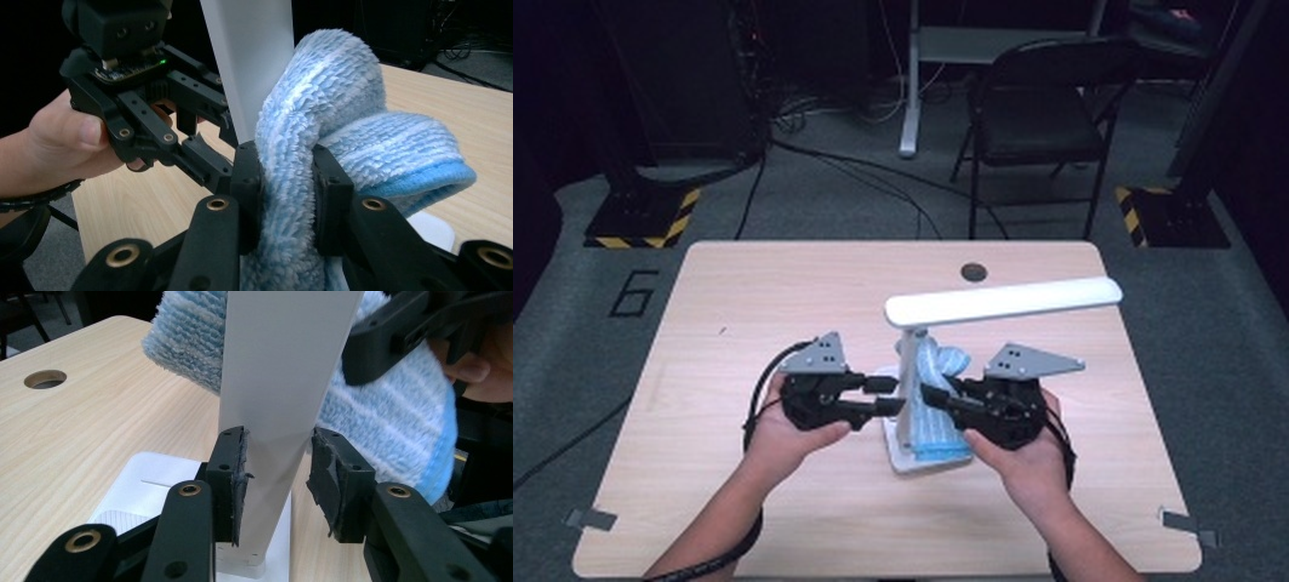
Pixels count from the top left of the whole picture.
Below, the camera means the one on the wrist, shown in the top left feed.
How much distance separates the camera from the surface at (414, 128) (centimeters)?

9.2

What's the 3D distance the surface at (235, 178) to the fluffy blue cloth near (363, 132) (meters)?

0.051

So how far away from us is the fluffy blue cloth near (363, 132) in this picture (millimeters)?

95

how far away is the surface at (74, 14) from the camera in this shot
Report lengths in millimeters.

151

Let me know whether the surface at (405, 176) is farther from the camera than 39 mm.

Yes.

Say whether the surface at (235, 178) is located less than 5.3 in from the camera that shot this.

Yes.

